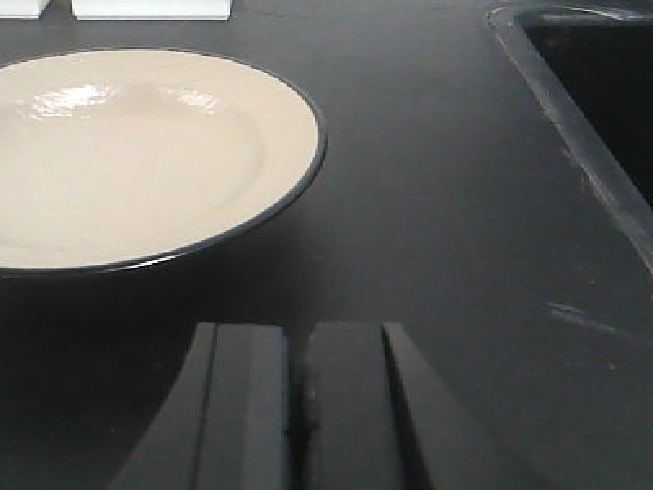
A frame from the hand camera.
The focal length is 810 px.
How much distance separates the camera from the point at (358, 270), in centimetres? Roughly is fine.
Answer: The camera is 39 centimetres from the point at (358, 270).
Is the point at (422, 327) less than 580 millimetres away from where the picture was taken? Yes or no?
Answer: yes
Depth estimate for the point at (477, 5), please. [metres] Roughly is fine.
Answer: Estimated at 0.68 metres.
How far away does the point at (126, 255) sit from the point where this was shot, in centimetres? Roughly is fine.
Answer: The camera is 32 centimetres from the point at (126, 255).
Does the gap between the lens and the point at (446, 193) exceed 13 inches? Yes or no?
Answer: yes
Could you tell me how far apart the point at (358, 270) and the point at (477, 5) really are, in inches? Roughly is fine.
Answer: 15 inches
